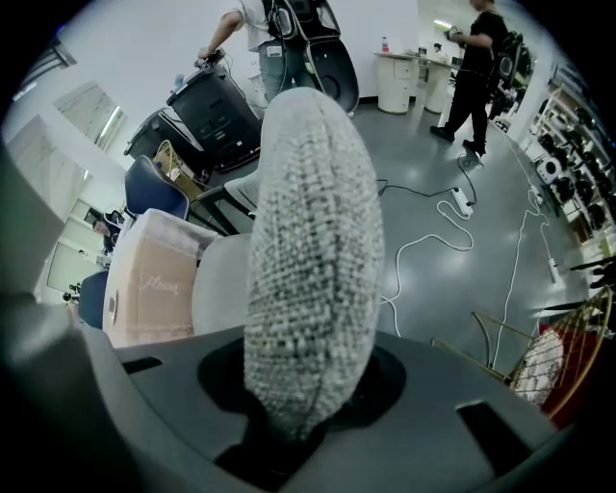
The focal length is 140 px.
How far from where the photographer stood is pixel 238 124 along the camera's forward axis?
3.468 feet

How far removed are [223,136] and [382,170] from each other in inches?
58.38

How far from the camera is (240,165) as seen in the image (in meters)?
1.401

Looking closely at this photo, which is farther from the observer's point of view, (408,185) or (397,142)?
(397,142)

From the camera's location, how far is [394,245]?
757 mm

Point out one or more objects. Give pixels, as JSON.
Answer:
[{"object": "beige tablecloth", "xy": [153, 279]}]

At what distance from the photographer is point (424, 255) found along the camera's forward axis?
2.251 feet

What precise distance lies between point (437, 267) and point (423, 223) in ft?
0.914

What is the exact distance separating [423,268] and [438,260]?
0.385 feet

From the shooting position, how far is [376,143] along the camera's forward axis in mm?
1072

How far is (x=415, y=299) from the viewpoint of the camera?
62.8 cm

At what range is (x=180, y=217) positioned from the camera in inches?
27.46

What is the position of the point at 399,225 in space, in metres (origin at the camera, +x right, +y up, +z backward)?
(0.584, 0.148, -0.785)

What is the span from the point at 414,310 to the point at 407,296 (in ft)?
0.276

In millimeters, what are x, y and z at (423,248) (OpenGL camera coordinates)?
(693, 7, -700)

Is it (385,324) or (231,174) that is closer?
(385,324)

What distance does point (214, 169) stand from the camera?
1583mm

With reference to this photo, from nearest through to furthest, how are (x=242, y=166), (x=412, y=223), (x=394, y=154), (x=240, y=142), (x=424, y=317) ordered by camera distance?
(x=424, y=317), (x=412, y=223), (x=394, y=154), (x=240, y=142), (x=242, y=166)
